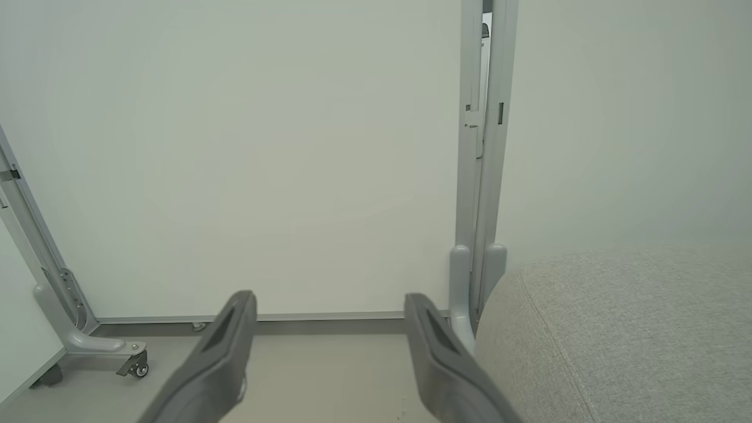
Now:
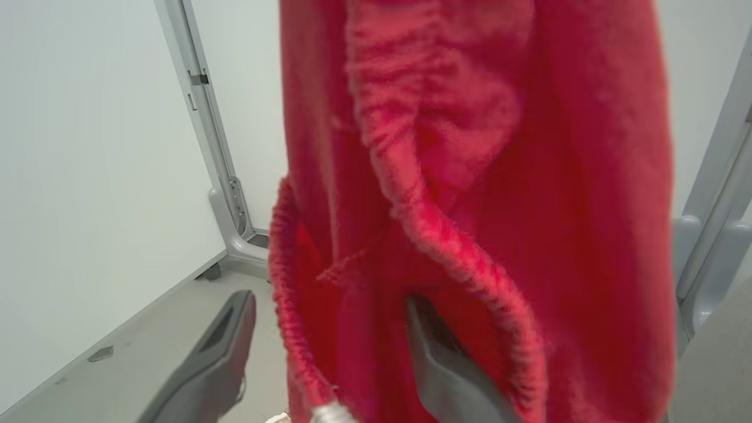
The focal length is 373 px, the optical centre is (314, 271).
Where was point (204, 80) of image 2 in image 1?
[15, 175]
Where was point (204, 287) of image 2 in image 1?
[43, 394]
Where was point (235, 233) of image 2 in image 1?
[73, 329]
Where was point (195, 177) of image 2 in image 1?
[14, 276]
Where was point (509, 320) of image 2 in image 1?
moved
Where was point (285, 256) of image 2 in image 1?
moved
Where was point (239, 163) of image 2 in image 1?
[70, 253]
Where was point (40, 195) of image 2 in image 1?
out of view
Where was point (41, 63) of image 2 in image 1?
out of view
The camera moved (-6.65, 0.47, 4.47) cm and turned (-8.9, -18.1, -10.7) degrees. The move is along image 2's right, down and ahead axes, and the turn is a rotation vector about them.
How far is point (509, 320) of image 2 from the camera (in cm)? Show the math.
In image 1: it moved, so can't triangulate
Estimated depth: about 8.6 cm
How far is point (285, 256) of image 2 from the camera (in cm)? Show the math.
In image 1: it moved, so can't triangulate
Estimated depth: about 10.6 cm
